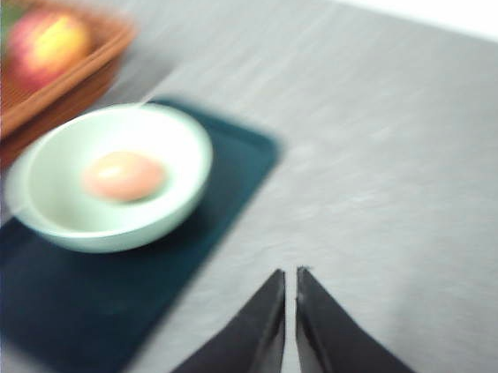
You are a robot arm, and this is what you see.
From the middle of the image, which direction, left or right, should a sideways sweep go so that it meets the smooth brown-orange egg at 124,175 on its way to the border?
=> Left.
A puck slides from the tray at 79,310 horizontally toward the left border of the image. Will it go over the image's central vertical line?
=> No.
